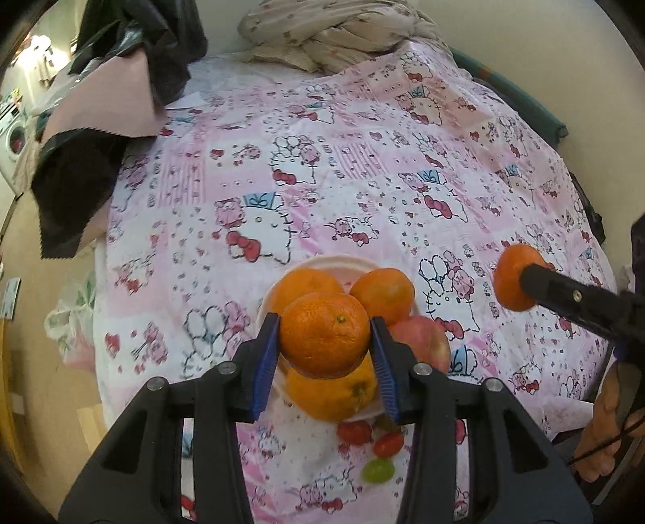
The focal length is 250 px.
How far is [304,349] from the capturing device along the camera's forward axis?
9.8 cm

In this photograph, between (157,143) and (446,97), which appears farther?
(446,97)

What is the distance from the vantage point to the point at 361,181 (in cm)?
42.4

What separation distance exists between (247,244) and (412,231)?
0.251 meters

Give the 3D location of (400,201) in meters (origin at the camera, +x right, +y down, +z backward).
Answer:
(0.131, -0.097, -0.406)

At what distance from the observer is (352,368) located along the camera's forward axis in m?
0.103

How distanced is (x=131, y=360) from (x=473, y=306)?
0.478 metres

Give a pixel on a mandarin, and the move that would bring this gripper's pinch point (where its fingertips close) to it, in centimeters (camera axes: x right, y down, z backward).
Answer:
(324, 338), offset (0.1, -0.2, 3.3)

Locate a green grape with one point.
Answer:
(377, 471)

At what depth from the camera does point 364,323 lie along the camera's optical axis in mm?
107

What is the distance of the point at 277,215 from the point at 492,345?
38.1cm

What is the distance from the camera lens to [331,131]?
0.485m

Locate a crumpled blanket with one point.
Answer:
[323,36]

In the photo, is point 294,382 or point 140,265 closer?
point 294,382

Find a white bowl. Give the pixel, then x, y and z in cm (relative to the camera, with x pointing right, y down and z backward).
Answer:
(323,260), at (-0.1, 0.3, -31.1)

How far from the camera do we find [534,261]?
111 millimetres

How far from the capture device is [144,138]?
358mm

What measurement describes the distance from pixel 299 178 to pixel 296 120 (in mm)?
191

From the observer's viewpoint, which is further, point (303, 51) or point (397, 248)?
point (303, 51)

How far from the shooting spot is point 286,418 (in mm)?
223

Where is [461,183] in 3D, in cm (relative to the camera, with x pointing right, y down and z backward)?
(29.6, -16.1, -46.0)

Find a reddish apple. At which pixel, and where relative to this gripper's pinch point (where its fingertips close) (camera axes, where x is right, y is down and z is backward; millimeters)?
(423,343), offset (90, 41, -70)
